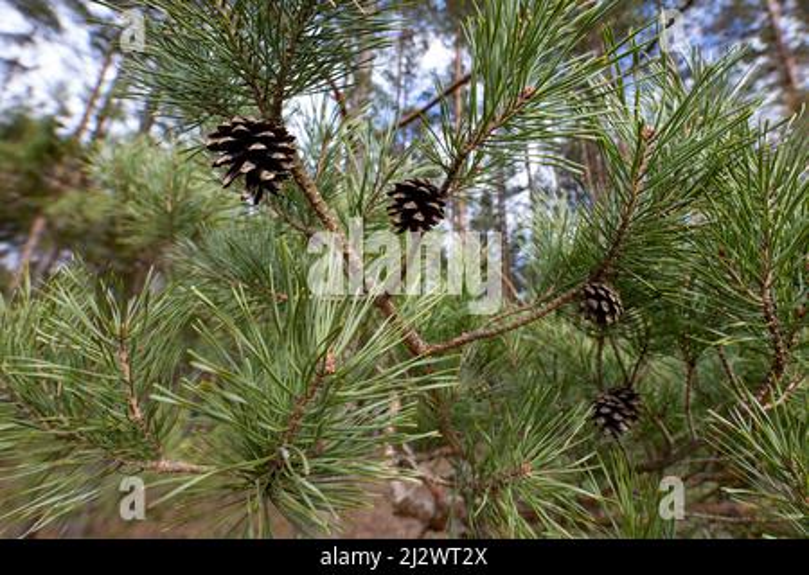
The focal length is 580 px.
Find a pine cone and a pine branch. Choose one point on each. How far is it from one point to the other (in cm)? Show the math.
Pine cone: at (254, 155), depth ≈ 31.0 cm
Pine branch: at (506, 326), depth ≈ 38.7 cm
Gap across the image ≈ 17.7 cm
Depth gap = 38.7 − 31.0 = 7.7 cm
Total distance = √(gap across the image² + depth gap²) = √(17.7² + 7.7²) = 19.3 cm
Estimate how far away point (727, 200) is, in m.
0.33
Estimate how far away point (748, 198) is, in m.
0.33
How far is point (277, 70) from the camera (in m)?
0.33
